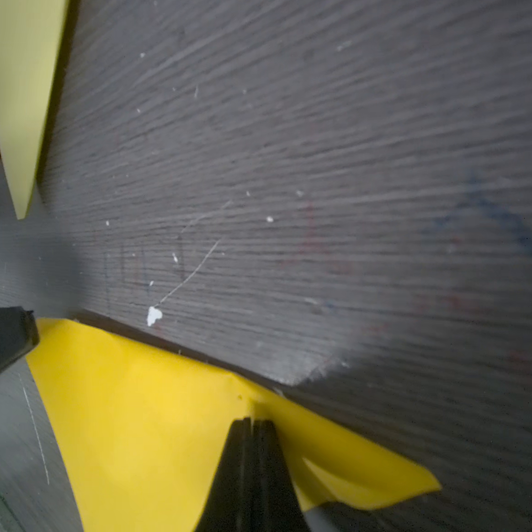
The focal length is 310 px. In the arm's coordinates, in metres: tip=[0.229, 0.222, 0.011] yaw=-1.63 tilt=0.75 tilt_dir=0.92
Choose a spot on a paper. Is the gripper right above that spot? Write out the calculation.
Paper: pixel (145, 412)
Going straight down, the gripper lands at: (261, 435)
Gap right in the picture ≈ -0.057 m
Gap up in the picture ≈ -0.011 m, after correcting for the viewing angle (in raw pixels, the point is above the landing spot)
Picture right, in the arm's axes = (cos(yaw), sin(yaw)) = (cos(-1.63), sin(-1.63)) = (-0.059, -0.998)
Picture up, in the arm's axes = (-sin(yaw), cos(yaw)) = (0.998, -0.059)
Move = gap right × picture right + gap up × picture up = -0.057 × (-0.059, -0.998) + (-0.011) × (0.998, -0.059) = (-0.008, 0.058) m
New position = tip + move = (0.229, 0.222) + (-0.008, 0.058) = (0.221, 0.280) m
Distance to move = √((-0.008)² + 0.058²) = 0.059 m
Lined up (within 0.02 m)? 0.059 ≥ 0.02, so no
